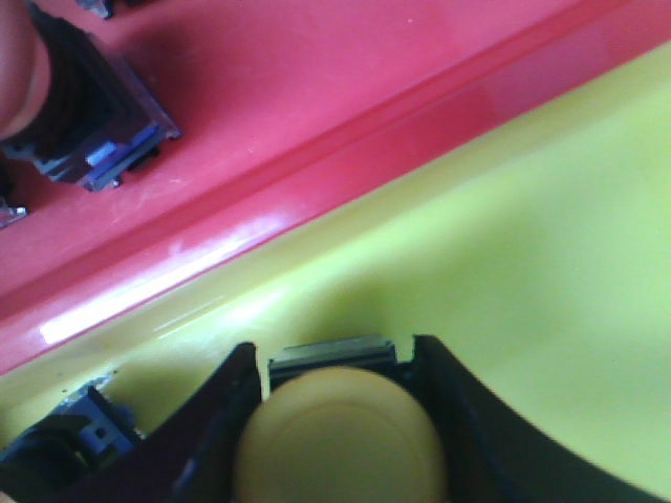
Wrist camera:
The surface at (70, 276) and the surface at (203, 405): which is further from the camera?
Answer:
the surface at (70, 276)
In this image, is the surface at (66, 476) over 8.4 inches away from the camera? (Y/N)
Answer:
N
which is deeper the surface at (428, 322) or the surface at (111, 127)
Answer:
the surface at (428, 322)
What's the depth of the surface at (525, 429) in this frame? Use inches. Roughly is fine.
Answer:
about 3 inches
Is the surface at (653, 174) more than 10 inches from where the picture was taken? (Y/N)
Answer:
N
